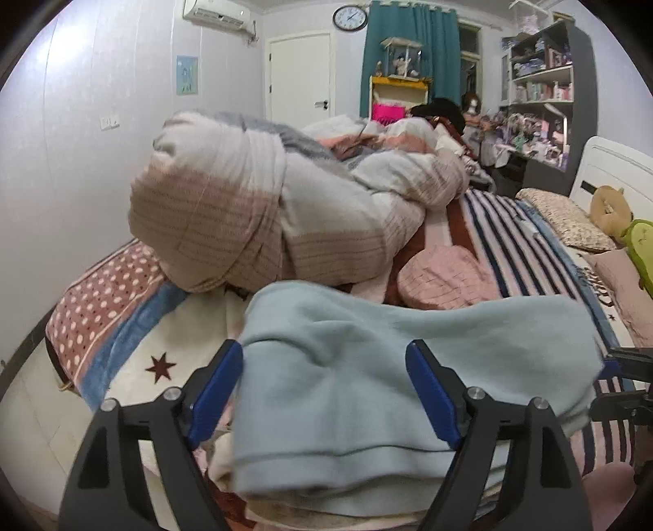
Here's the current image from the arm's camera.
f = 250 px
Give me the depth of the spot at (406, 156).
0.600 m
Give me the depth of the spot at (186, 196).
0.239 m
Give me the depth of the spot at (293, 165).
0.349 m
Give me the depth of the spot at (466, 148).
1.627 m
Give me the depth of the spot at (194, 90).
1.643 m
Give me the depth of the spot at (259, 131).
0.355 m
